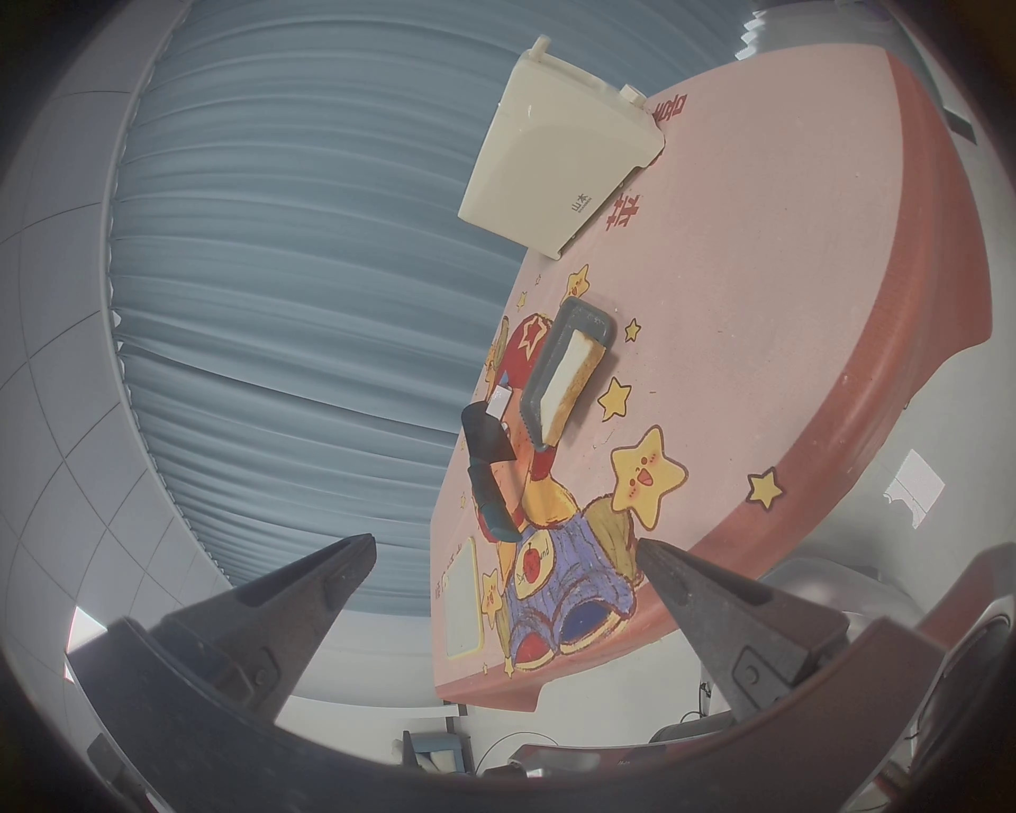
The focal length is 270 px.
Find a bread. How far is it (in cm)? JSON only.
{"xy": [583, 354], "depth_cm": 21.5}
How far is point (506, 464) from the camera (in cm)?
39.4
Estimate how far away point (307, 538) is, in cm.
169.3
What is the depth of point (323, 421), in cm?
117.7
